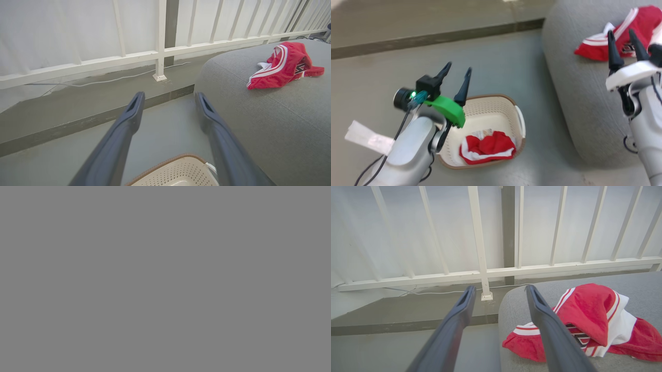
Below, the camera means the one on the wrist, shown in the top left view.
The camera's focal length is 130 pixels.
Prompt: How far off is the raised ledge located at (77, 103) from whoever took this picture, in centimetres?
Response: Approximately 61.8 centimetres.

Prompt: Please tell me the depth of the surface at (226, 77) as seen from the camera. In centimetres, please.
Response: 46.0 centimetres.

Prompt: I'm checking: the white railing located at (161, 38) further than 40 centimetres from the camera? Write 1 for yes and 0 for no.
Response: 1

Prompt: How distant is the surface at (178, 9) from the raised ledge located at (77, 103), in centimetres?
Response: The distance is about 81.3 centimetres.

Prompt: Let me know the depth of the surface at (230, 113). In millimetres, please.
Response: Somewhere near 456 millimetres.

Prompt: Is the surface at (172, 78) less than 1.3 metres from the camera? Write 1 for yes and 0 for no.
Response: 1

